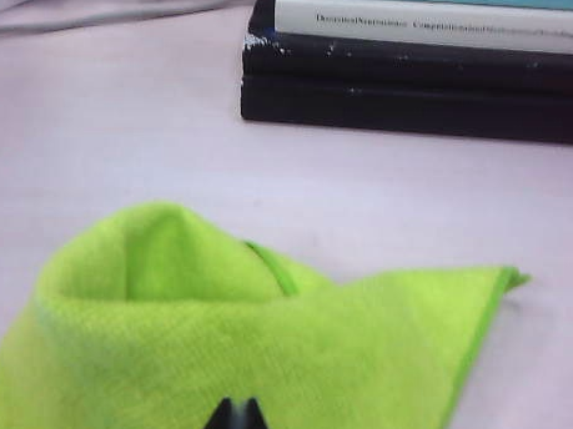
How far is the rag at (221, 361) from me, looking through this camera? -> Looking through the camera, the rag at (221, 361) is about 15.1 centimeters away.
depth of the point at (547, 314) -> Relative to the camera, the point at (547, 314) sits at a depth of 25.8 centimeters.
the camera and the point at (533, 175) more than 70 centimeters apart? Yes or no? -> No.
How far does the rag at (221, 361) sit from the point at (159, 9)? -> The point at (159, 9) and the rag at (221, 361) sit about 43.5 centimeters from each other.
